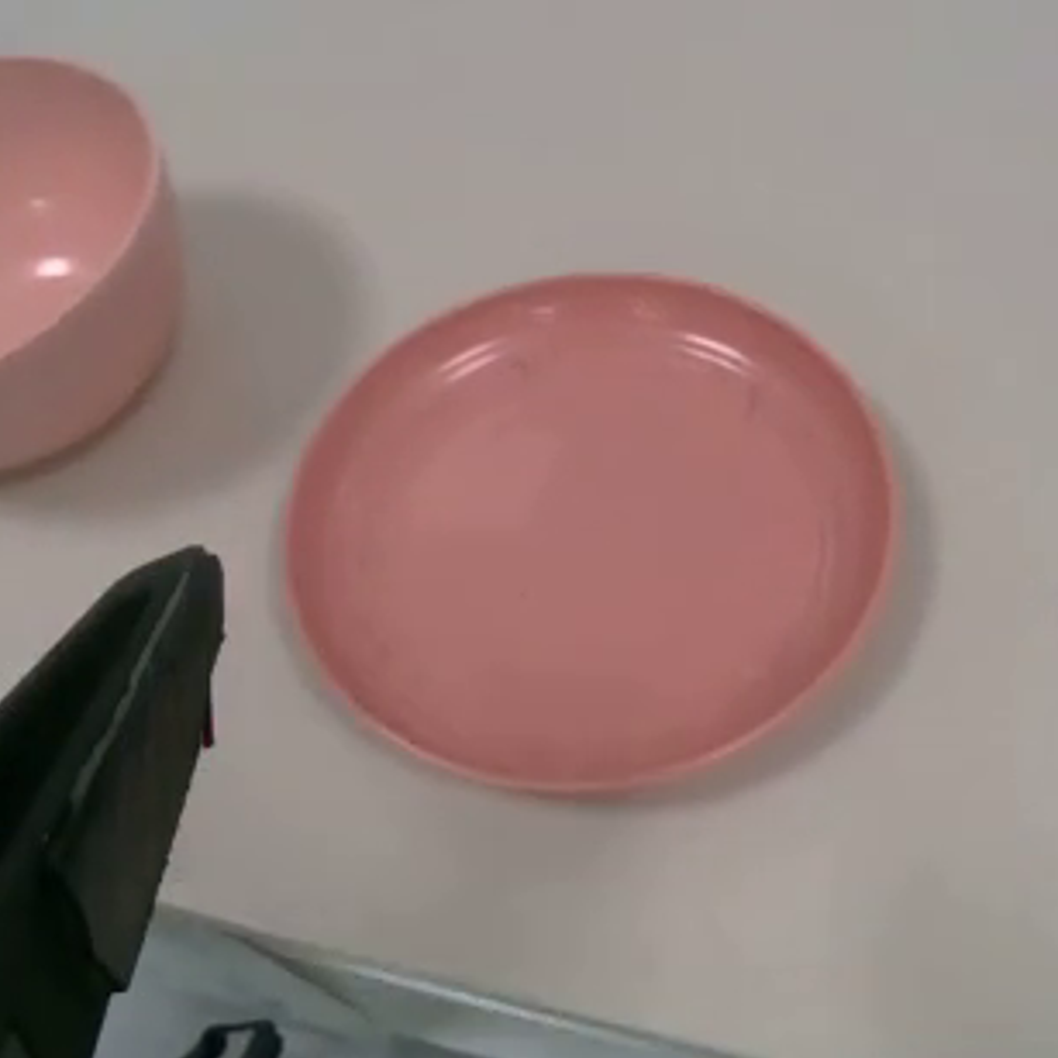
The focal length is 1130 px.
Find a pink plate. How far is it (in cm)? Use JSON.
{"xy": [594, 515], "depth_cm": 36.6}
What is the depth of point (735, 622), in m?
0.337
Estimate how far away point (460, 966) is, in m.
0.303
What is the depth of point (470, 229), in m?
0.440
